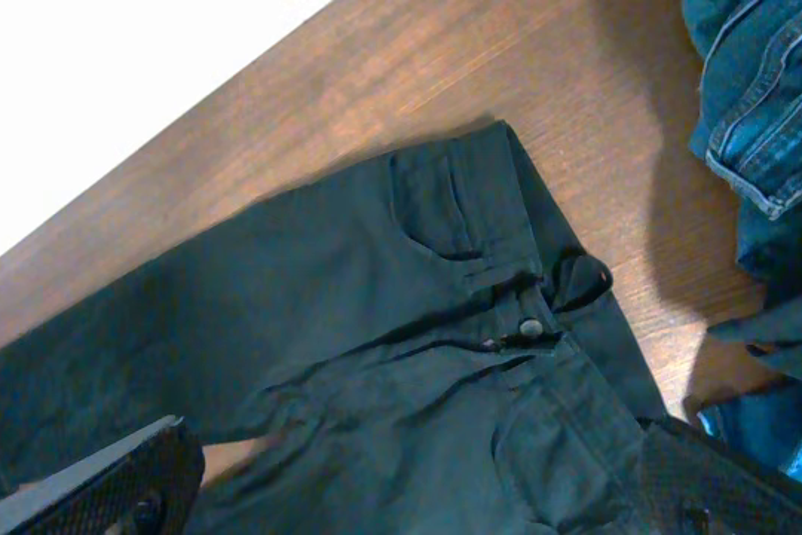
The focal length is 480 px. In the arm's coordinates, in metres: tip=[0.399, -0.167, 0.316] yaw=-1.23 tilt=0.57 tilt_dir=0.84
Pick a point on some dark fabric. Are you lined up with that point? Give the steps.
Dark fabric: at (382, 324)
Going straight down, the gripper lands at: (529, 336)
Error right in the image ≈ -0.129 m
Error up in the image ≈ 0.005 m
Image right, in the arm's axes = (cos(yaw), sin(yaw)) = (cos(-1.23), sin(-1.23)) = (0.334, -0.942)
Image up, in the arm's axes = (-sin(yaw), cos(yaw)) = (0.942, 0.334)
Move = error right × image right + error up × image up = -0.129 × (0.334, -0.942) + 0.005 × (0.942, 0.334) = (-0.038, 0.123) m
New position = tip + move = (0.399, -0.167) + (-0.038, 0.123) = (0.361, -0.044) m
Length of the move = √((-0.038)² + 0.123²) = 0.129 m
Lined up (within 0.02 m)? 0.129 ≥ 0.02, so no
